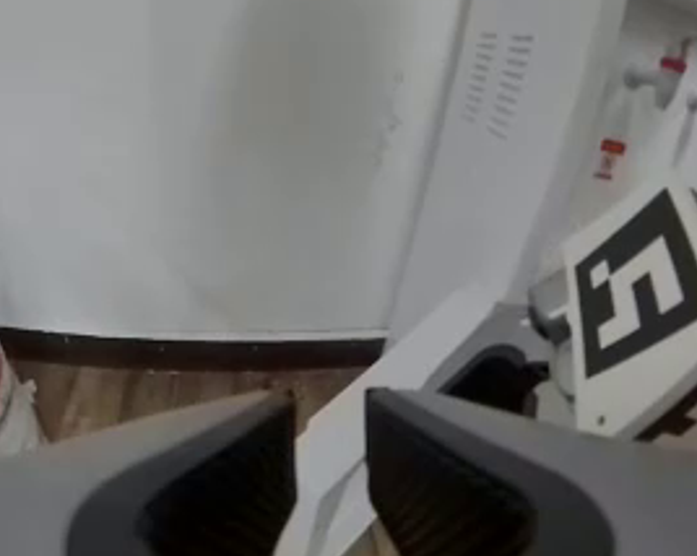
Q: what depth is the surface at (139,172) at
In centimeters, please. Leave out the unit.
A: 50
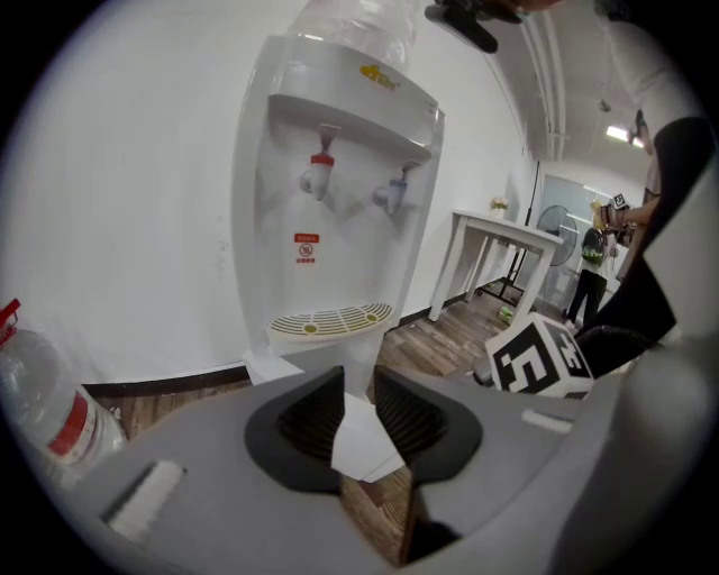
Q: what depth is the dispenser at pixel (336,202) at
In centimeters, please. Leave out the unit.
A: 22
